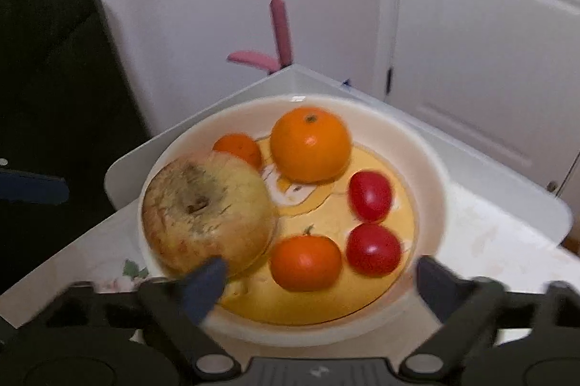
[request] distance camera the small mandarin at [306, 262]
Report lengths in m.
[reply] 0.180 metres.
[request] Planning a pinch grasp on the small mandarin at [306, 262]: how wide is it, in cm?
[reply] Maybe 4.0 centimetres.
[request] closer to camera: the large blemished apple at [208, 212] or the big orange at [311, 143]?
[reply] The large blemished apple is closer to the camera.
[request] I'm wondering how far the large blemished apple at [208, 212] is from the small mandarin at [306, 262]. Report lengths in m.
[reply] Around 0.056 metres, point to point.
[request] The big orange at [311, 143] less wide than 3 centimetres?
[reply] no
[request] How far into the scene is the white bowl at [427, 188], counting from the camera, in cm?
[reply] It's roughly 23.1 centimetres from the lens.
